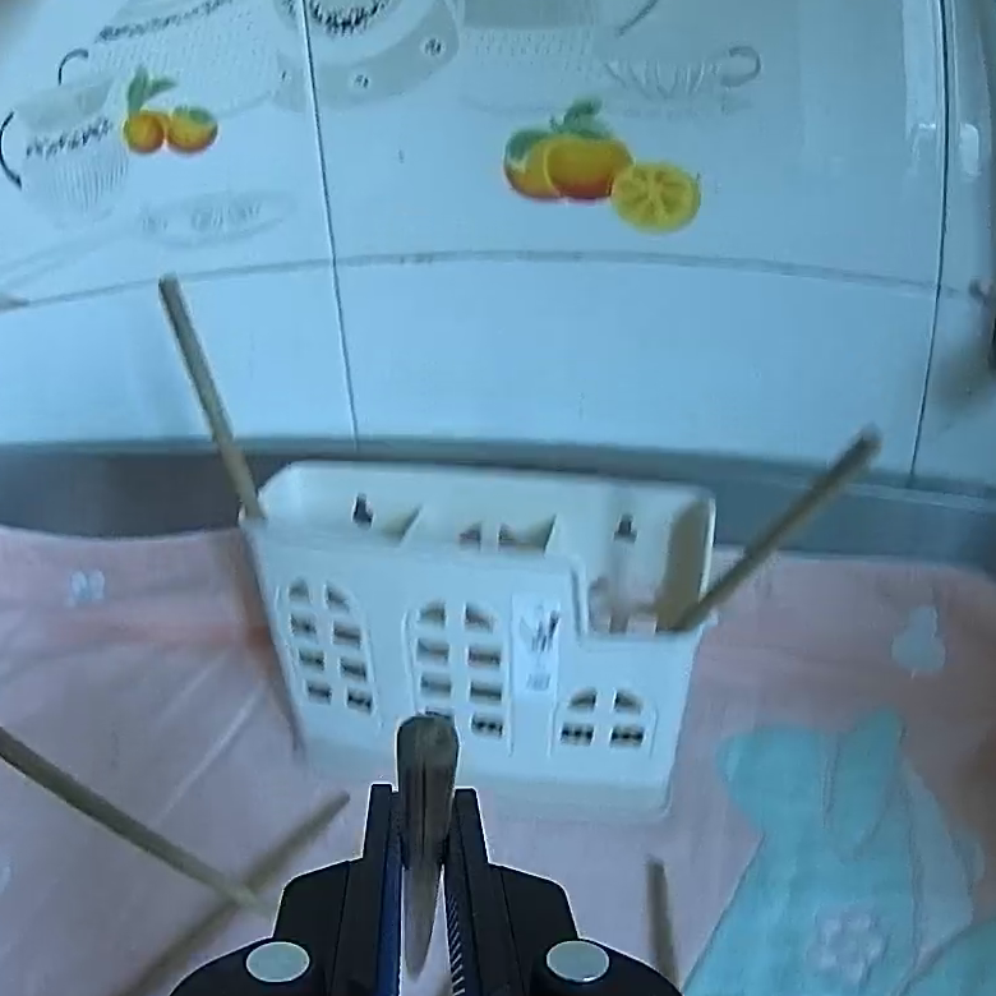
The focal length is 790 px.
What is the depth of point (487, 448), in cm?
44.0
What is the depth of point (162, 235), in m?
0.419
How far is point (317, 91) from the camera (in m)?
0.348
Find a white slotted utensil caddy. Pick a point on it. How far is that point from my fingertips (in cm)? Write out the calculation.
Where the fingertips would meet: at (418, 831), depth ≈ 12.9 cm
White slotted utensil caddy: at (494, 602), depth ≈ 30.0 cm
Forward = object depth - fingertip depth = 30.0 - 12.9 = 17.1 cm
Right of the fingertips ≈ 3.1 cm
Down from the fingertips ≈ -4.1 cm
Total distance = sqrt(forward^2 + right^2 + down^2) = sqrt(17.1^2 + 3.1^2 + (-4.1)^2) = 17.9 cm
